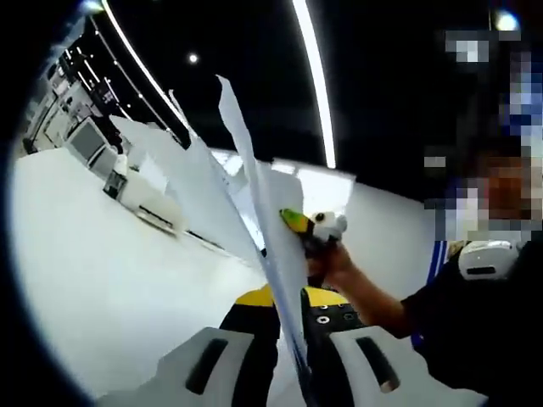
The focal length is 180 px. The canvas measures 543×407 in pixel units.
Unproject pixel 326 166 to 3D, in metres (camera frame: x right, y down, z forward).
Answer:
(0.743, -0.724, 3.306)

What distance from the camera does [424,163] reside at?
2189mm

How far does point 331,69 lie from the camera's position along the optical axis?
1.738 m

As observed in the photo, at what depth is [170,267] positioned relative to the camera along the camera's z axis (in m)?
0.327

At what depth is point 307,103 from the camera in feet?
7.962

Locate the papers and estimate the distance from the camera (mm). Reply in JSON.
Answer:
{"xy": [271, 220], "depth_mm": 243}

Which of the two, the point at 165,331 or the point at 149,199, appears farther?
the point at 149,199

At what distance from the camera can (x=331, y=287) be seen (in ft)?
1.108

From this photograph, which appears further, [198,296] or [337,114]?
[337,114]

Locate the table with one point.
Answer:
(109,281)

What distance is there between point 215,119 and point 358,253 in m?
3.885

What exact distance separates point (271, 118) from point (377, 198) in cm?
231.0

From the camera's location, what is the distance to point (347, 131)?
8.303 ft

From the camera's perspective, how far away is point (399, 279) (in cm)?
201.9

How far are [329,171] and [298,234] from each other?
3095 millimetres

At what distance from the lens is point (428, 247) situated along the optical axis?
2058 millimetres

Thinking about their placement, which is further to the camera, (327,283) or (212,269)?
(212,269)

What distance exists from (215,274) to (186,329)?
0.399m

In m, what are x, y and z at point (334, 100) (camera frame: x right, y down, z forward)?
(0.664, -1.455, 2.137)
